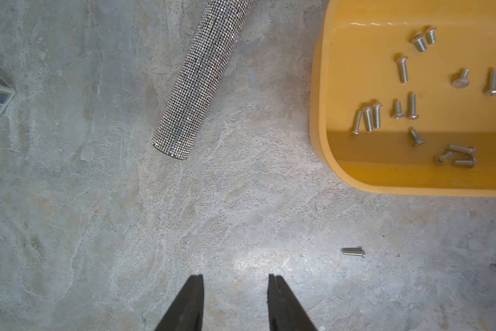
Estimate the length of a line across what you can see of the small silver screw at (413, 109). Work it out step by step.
Real size ≈ 2.5 cm
Opposite edges: (413, 93), (413, 119)
Size in pixels = 119 − 93 = 26 px
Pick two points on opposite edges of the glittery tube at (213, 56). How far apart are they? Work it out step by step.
Real size ≈ 3.6 cm
Opposite edges: (189, 46), (228, 62)
Size in pixels = √((228 − 189)² + (62 − 46)²) = 42 px
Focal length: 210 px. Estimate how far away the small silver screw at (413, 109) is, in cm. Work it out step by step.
Depth = focal length × real size ÷ size in pixels = 210 × 2.5 ÷ 26 = 20.2 cm
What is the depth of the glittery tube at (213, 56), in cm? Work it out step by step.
Depth = focal length × real size ÷ size in pixels = 210 × 3.6 ÷ 42 = 18.0 cm
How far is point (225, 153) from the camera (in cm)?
23.0
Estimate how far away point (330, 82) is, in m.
0.216
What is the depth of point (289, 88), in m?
0.222
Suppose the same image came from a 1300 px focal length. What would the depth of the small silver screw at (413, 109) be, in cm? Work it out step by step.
Depth = focal length × real size ÷ size in pixels = 1300 × 2.5 ÷ 26 = 125.0 cm
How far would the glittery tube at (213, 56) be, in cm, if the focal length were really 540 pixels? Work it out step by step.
Depth = focal length × real size ÷ size in pixels = 540 × 3.6 ÷ 42 = 46.3 cm
